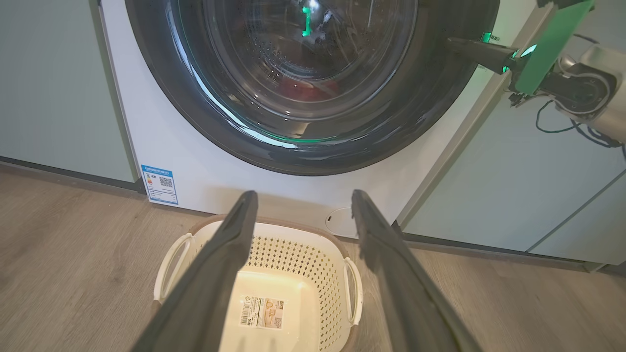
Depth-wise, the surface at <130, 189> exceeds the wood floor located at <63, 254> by 161 millimeters.
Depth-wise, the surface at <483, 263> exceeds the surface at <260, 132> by 310 millimeters.
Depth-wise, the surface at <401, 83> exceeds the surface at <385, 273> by 302 millimeters.
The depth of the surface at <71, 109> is 444 millimeters.
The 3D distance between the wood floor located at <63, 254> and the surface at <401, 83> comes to 756 millimeters.
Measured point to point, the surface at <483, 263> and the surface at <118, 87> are 1050 millimeters apart.
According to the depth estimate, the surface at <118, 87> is 421 millimeters from the camera.
